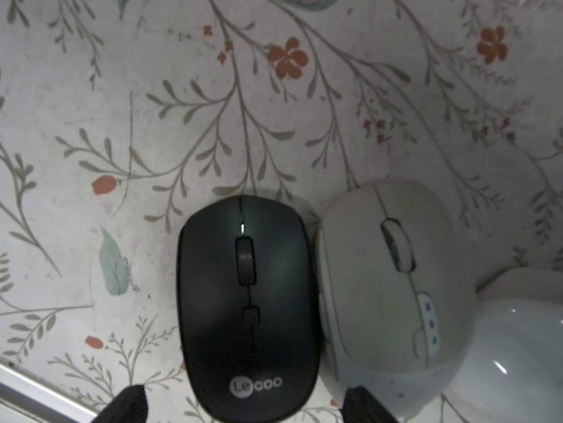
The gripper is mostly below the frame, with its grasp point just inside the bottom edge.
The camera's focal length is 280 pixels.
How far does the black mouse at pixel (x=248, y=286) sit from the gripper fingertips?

4 centimeters.

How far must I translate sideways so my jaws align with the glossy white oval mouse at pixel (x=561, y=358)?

Right by 14 centimeters.

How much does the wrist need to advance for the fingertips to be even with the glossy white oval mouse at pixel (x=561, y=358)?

3 centimeters.

